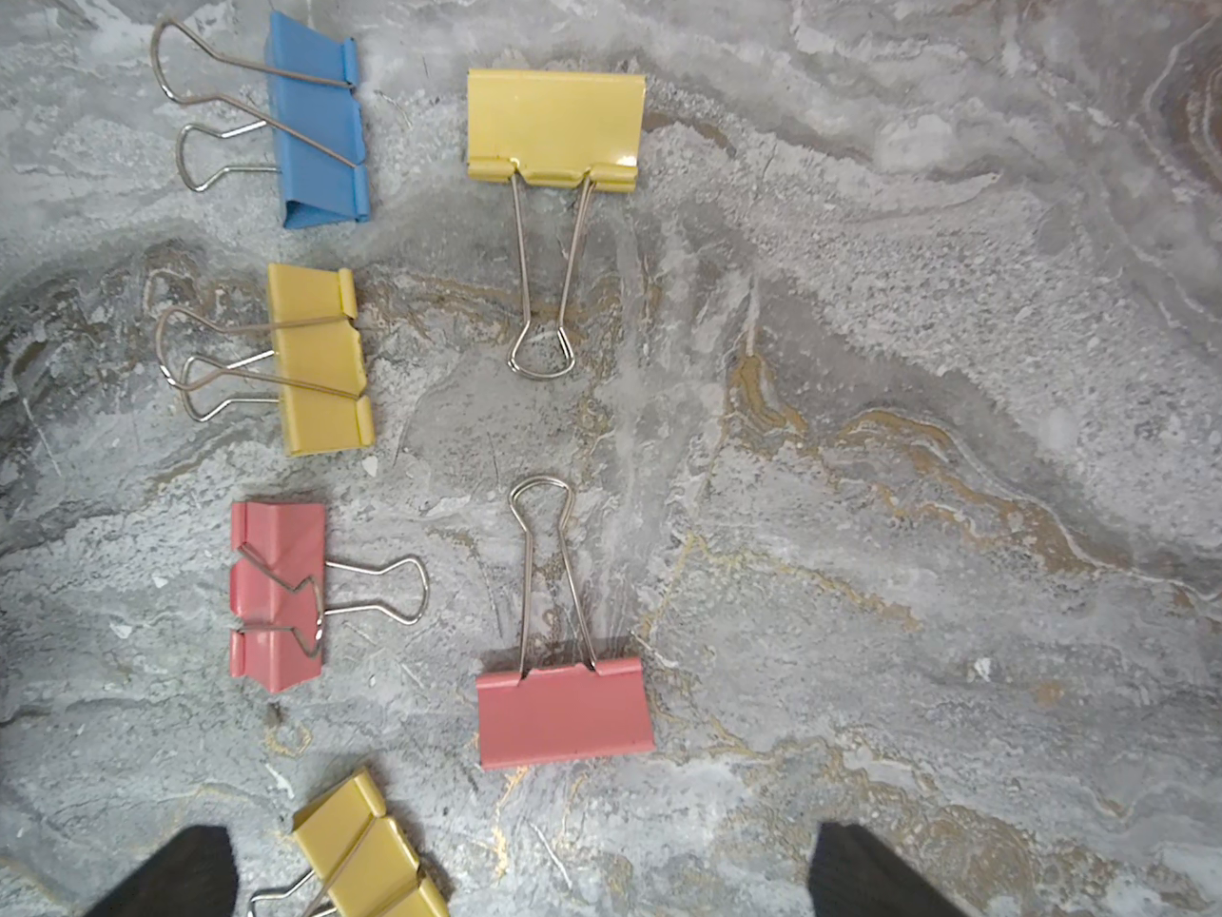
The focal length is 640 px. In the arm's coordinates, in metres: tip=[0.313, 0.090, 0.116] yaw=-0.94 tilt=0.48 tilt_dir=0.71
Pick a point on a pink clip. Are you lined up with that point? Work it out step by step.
Pink clip: at (561, 713)
Where the gripper would land: (546, 679)
Error right in the image ≈ 0.005 m
Error up in the image ≈ -0.009 m
Image right, in the arm's axes = (cos(yaw), sin(yaw)) = (cos(-0.94), sin(-0.94)) = (0.590, -0.808)
Image up, in the arm's axes = (-sin(yaw), cos(yaw)) = (0.808, 0.590)
Move = error right × image right + error up × image up = 0.005 × (0.590, -0.808) + (-0.009) × (0.808, 0.590) = (-0.004, -0.009) m
New position = tip + move = (0.313, 0.090) + (-0.004, -0.009) = (0.309, 0.081) m
Distance to move = √((-0.004)² + (-0.009)²) = 0.010 m
Lined up (within 0.02 m)? 0.010 < 0.02, so yes
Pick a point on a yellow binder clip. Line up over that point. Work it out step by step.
Yellow binder clip: at (320, 377)
Where the gripper would land: (546, 679)
Error right in the image ≈ -0.066 m
Error up in the image ≈ 0.084 m
Image right, in the arm's axes = (cos(yaw), sin(yaw)) = (cos(-0.94), sin(-0.94)) = (0.590, -0.808)
Image up, in the arm's axes = (-sin(yaw), cos(yaw)) = (0.808, 0.590)
Move = error right × image right + error up × image up = -0.066 × (0.590, -0.808) + 0.084 × (0.808, 0.590) = (0.029, 0.103) m
New position = tip + move = (0.313, 0.090) + (0.029, 0.103) = (0.342, 0.193) m
Distance to move = √(0.029² + 0.103²) = 0.107 m
Lined up before the move (within 0.02 m)? 0.107 ≥ 0.02, so no
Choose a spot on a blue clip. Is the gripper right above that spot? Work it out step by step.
Blue clip: at (320, 186)
Where the gripper would land: (546, 679)
Error right in the image ≈ -0.067 m
Error up in the image ≈ 0.138 m
Image right, in the arm's axes = (cos(yaw), sin(yaw)) = (cos(-0.94), sin(-0.94)) = (0.590, -0.808)
Image up, in the arm's axes = (-sin(yaw), cos(yaw)) = (0.808, 0.590)
Move = error right × image right + error up × image up = -0.067 × (0.590, -0.808) + 0.138 × (0.808, 0.590) = (0.072, 0.136) m
New position = tip + move = (0.313, 0.090) + (0.072, 0.136) = (0.385, 0.226) m
Distance to move = √(0.072² + 0.136²) = 0.154 m
Lined up (within 0.02 m)? 0.154 ≥ 0.02, so no
